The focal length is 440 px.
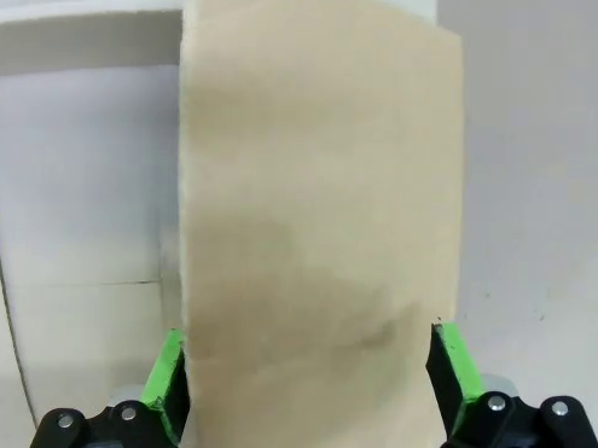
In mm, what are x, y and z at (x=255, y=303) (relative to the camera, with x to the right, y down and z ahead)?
(-11, 21, 114)

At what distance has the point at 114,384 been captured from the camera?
0.796 ft

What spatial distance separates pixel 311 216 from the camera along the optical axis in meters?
0.121

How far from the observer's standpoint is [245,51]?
102mm

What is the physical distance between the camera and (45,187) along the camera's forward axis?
0.710 ft

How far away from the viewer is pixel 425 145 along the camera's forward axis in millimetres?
149

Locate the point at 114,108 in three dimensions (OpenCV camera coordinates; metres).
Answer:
(-0.102, -0.063, 0.221)

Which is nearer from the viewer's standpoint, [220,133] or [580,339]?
[220,133]

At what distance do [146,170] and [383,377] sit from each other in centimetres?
16.5

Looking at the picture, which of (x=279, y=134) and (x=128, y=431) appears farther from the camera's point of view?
(x=279, y=134)

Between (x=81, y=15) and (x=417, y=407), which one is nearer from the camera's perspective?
(x=81, y=15)

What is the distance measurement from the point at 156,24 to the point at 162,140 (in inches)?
3.54

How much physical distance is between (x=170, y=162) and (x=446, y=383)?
183 mm

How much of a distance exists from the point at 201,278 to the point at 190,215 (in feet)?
0.052

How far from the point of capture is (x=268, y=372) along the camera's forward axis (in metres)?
0.112

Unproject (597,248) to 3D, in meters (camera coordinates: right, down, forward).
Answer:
(0.289, 0.025, 0.357)

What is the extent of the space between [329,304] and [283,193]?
0.038 m

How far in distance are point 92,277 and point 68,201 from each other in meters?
0.045

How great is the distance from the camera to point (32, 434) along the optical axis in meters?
0.231

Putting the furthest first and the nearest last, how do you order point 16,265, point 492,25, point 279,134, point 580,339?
point 580,339 → point 492,25 → point 16,265 → point 279,134

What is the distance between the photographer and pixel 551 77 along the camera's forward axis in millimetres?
310

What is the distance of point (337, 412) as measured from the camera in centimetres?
12.9

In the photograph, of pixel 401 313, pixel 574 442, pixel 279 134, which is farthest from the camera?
pixel 401 313
